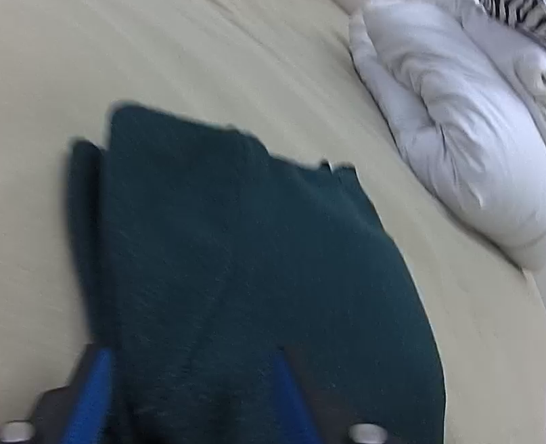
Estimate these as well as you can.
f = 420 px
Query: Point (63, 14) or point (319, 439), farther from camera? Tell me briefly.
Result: Point (63, 14) sits farther back.
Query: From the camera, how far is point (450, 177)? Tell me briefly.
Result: It's about 630 millimeters away.
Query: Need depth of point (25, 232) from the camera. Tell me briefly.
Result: About 145 millimeters.
